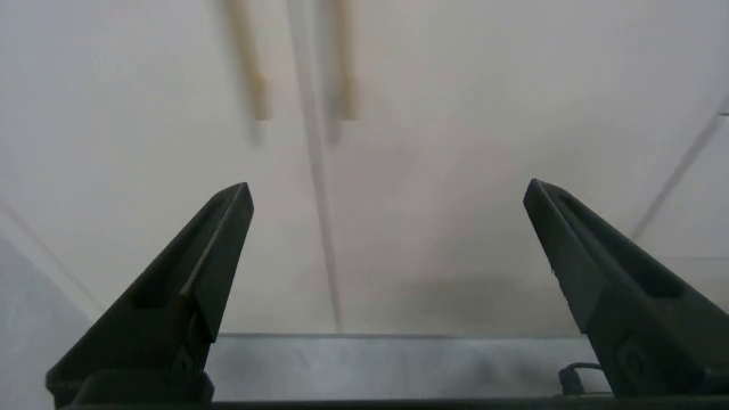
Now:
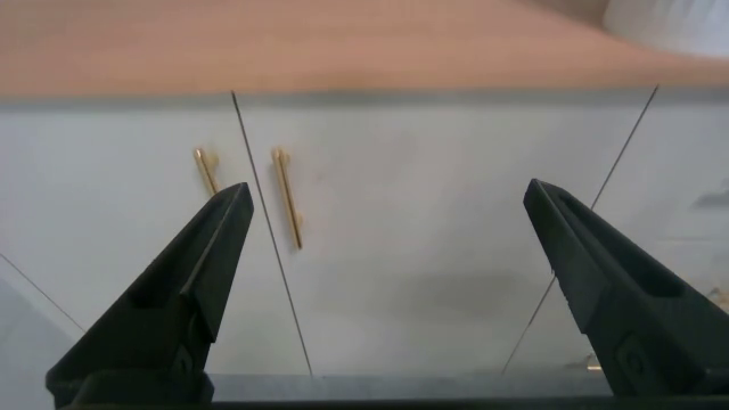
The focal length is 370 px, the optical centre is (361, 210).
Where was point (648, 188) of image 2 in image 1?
out of view
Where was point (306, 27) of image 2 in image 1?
out of view
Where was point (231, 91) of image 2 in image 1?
out of view
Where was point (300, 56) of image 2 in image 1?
out of view
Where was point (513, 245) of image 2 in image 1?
[633, 121]
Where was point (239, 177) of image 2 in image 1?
out of view
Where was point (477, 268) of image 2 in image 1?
[576, 164]
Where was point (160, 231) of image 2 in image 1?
[141, 95]
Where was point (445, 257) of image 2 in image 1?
[537, 144]
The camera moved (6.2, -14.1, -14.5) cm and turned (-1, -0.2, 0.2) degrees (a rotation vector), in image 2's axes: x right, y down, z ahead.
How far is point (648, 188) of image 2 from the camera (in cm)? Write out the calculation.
Match in image 1: out of view, so can't triangulate
Depth by eye: about 42.2 cm
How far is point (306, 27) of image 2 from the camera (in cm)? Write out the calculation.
Match in image 1: out of view, so can't triangulate
Depth by eye: about 40.6 cm
